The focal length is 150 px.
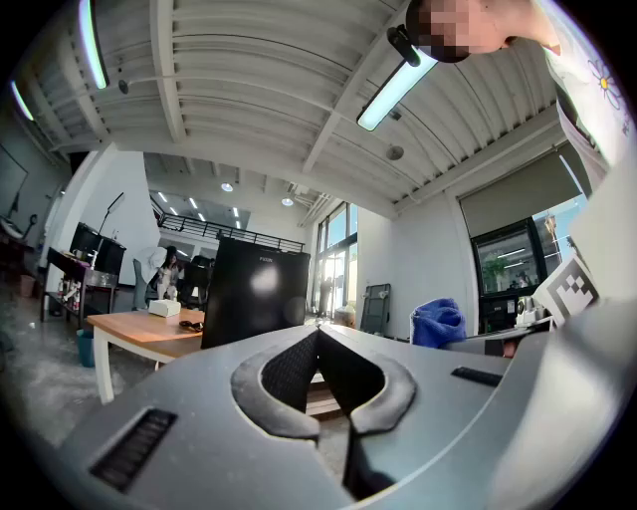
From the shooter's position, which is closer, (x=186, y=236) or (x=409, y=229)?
(x=409, y=229)

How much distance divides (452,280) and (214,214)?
7422mm

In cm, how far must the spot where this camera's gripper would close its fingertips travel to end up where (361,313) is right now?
341.5

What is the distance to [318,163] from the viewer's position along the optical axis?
2.14 m

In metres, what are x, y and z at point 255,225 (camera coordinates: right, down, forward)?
(-2.616, -1.112, 6.049)

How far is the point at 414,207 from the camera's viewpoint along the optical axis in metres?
2.49

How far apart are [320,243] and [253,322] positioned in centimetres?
632.6

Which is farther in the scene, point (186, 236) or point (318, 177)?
point (186, 236)

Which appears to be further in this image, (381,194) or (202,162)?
(202,162)

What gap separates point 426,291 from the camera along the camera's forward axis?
2.02 metres

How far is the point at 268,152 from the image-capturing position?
1.89 m

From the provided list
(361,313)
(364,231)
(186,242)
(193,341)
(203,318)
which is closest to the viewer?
(193,341)

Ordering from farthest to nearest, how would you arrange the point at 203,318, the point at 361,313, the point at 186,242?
1. the point at 186,242
2. the point at 361,313
3. the point at 203,318

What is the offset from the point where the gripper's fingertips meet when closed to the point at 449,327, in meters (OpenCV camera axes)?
(0.137, 0.029, 0.013)

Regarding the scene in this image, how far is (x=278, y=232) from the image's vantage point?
6.48 meters

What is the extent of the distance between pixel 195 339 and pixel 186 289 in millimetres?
2121

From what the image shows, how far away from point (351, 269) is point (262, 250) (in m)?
4.16

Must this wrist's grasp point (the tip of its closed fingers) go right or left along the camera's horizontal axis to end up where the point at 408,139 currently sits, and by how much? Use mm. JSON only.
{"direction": "right", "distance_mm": 1183}

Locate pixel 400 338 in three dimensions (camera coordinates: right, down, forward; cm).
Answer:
(142.1, 147.4, 216.6)

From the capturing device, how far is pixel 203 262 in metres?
2.18

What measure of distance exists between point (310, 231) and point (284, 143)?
17.510 feet

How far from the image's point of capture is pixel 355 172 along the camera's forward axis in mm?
2242

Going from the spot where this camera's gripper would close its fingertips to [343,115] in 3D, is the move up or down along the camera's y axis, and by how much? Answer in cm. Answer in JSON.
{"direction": "up", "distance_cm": 144.7}

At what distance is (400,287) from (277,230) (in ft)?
17.70

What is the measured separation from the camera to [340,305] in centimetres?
458.0

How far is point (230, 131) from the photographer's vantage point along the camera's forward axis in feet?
5.07

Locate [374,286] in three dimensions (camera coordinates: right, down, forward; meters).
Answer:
(1.204, 0.724, 2.989)
